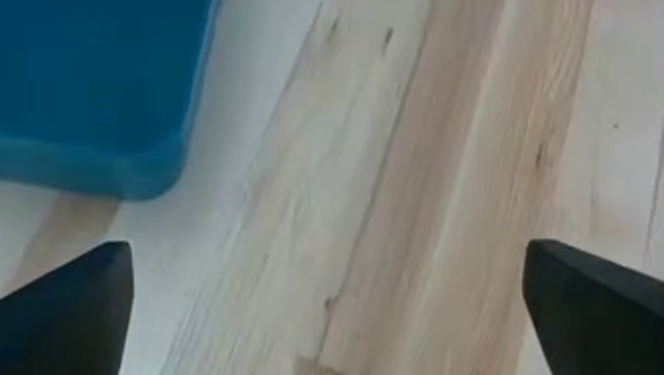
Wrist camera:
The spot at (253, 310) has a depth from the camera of 257 millimeters.
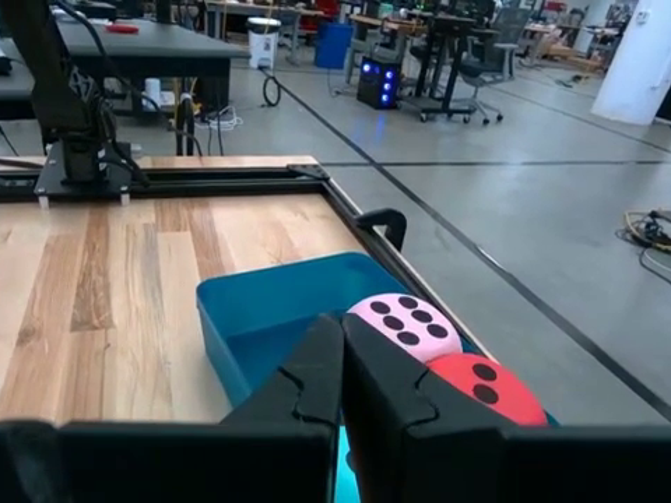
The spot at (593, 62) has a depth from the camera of 5731 millimeters.
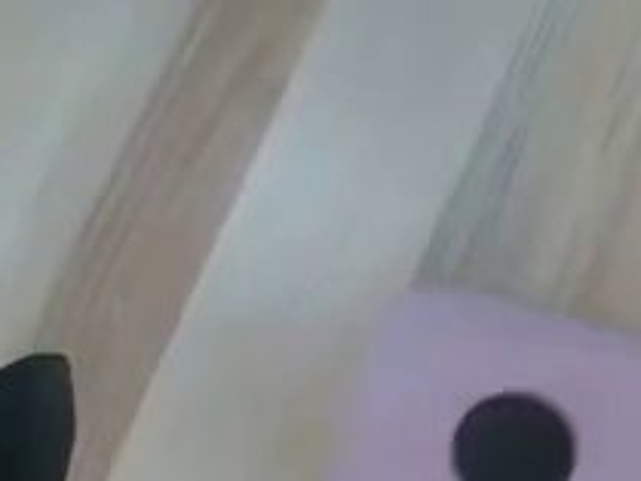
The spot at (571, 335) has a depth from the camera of 212 millimeters.
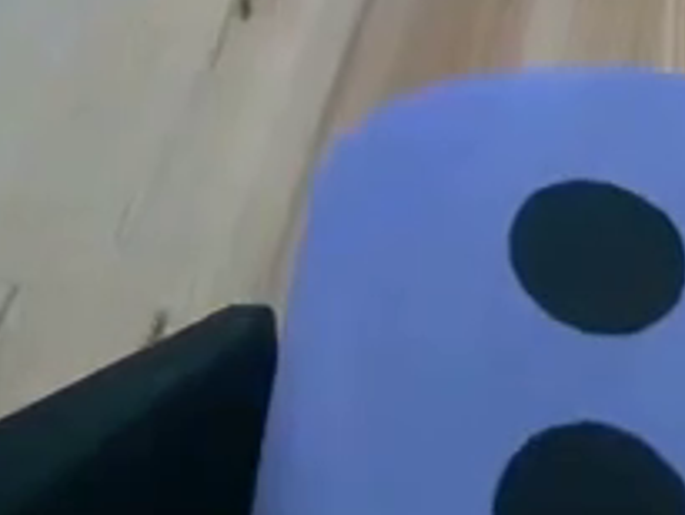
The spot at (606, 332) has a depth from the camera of 97 millimeters.
